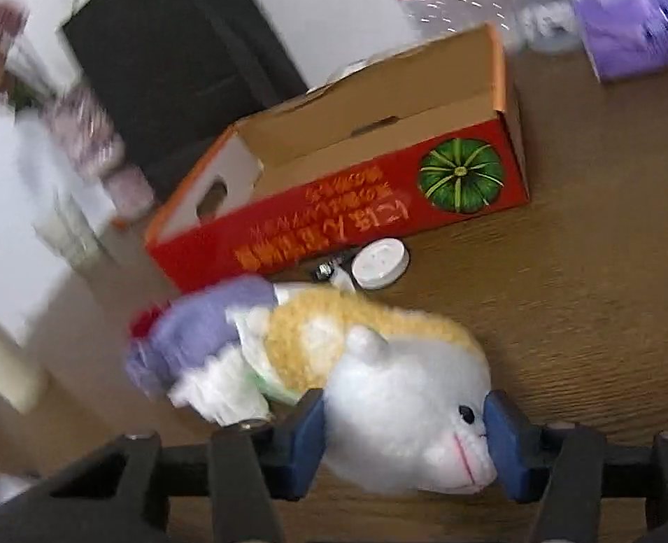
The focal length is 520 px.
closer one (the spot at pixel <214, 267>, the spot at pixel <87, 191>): spot at pixel <214, 267>
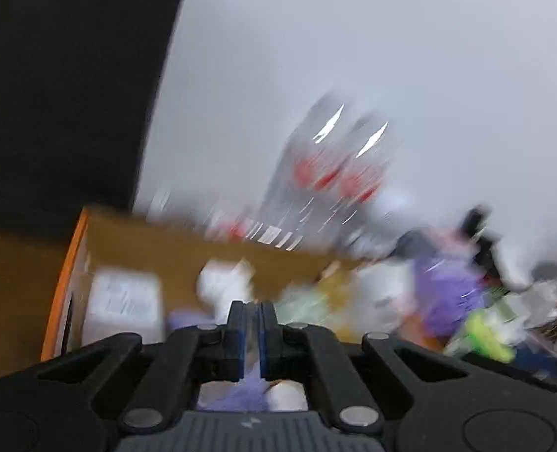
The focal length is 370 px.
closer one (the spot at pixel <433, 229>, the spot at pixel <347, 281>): spot at pixel <347, 281>
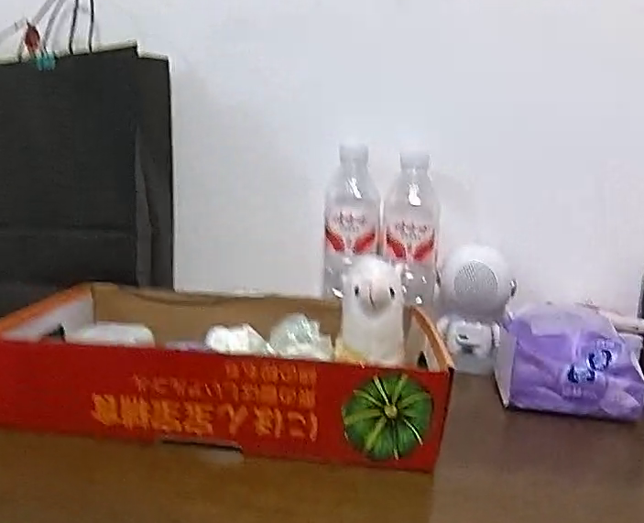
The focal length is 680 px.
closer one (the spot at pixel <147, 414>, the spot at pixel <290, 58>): spot at pixel <147, 414>
